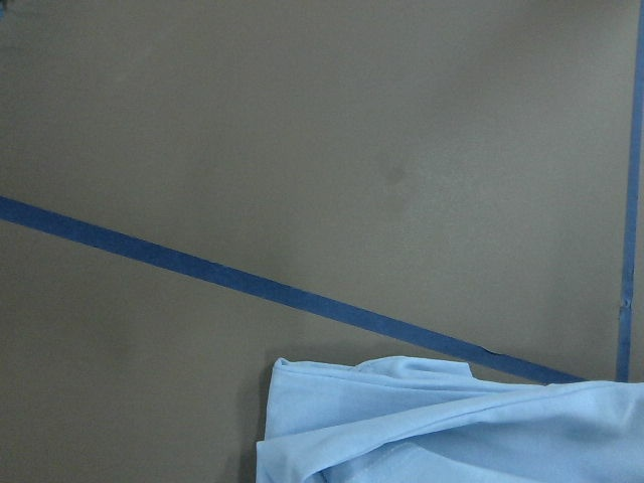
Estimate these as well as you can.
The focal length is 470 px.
### Which one's nearer, the spot at (364, 114) or the spot at (388, 455)? Tell me briefly.
The spot at (388, 455) is nearer the lens.

### How much distance separates the camera from the spot at (257, 34) in cm? Tell me briefly.
I'd say 26.8 cm.

### So how far is the spot at (213, 371) from the spot at (227, 414) in cm? Tell me briefly.
Best guess: 2.1 cm.

